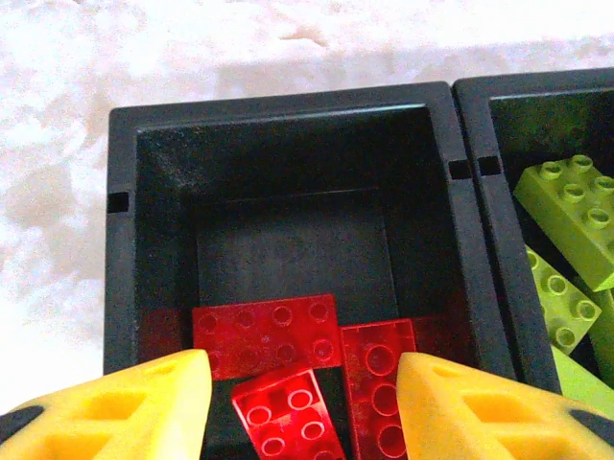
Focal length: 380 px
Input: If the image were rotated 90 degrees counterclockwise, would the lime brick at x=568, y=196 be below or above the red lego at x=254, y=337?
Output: above
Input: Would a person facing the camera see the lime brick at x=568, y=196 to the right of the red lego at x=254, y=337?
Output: no
